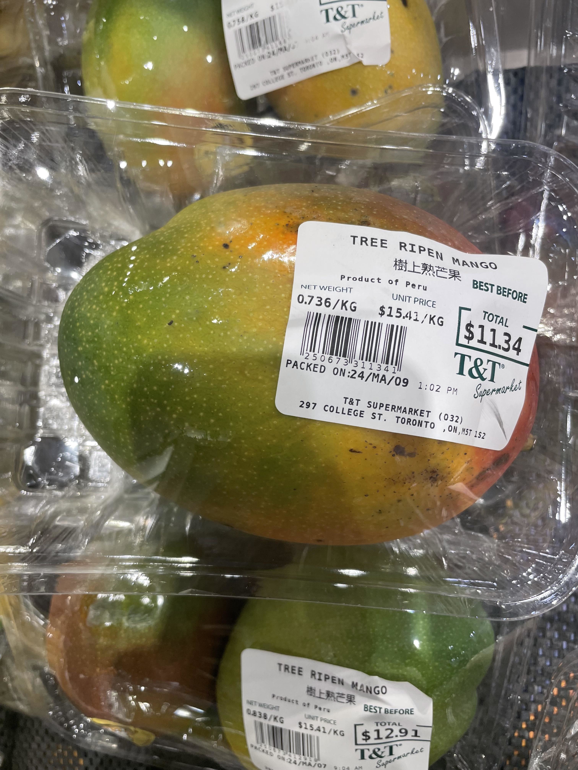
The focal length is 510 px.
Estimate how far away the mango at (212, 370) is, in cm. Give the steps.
Endpoints: (57, 355), (537, 355)
Actual span ≈ 11.8 cm
Span in the image = 537 − 57 = 480 px
Depth = focal length × actual span / span in the image = 510 × 11.8 / 480 = 12.5 cm
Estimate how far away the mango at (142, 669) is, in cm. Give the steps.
Endpoints: (46, 639), (226, 639)
Actual span ≈ 6.3 cm
Span in the image = 226 − 46 = 180 px
Depth = focal length × actual span / span in the image = 510 × 6.3 / 180 = 17.9 cm
